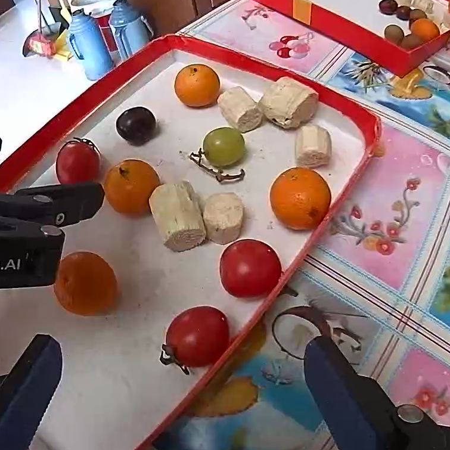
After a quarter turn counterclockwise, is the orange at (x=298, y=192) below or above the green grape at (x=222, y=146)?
above
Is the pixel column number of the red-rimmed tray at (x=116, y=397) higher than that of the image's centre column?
no
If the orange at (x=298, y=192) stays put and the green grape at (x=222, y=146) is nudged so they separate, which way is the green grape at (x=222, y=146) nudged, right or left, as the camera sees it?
left
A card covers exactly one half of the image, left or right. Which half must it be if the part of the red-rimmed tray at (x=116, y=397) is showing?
right
